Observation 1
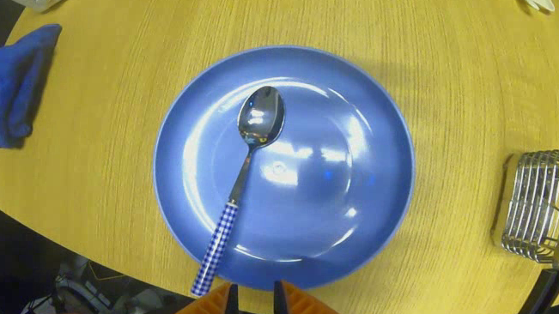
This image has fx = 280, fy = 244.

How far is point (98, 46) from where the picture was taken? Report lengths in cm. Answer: 28.2 cm or so.
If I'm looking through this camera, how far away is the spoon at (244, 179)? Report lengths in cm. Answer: The spoon at (244, 179) sits about 22.0 cm away.
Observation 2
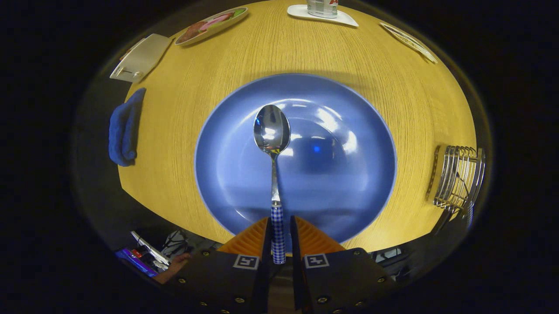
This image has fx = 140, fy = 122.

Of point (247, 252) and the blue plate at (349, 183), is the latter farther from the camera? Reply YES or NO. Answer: YES
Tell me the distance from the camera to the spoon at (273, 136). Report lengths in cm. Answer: About 13.2 cm.
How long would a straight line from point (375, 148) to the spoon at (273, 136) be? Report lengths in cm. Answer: My estimate is 10.1 cm.
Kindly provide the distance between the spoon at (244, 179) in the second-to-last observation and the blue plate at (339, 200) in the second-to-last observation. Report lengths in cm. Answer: Approximately 7.6 cm.
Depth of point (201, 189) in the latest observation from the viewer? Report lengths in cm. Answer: It's 13.5 cm away.
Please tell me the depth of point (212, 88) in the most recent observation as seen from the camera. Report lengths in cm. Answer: Around 15.7 cm.
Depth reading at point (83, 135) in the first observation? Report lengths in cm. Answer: Approximately 26.9 cm.
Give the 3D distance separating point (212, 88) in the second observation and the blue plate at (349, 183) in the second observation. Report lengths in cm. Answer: Straight line: 22.1 cm.
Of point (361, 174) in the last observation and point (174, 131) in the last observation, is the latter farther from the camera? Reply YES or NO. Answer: YES
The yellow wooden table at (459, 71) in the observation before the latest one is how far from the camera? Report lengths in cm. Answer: The yellow wooden table at (459, 71) in the observation before the latest one sits about 21.6 cm away.
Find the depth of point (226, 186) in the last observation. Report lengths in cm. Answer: Its depth is about 15.4 cm.
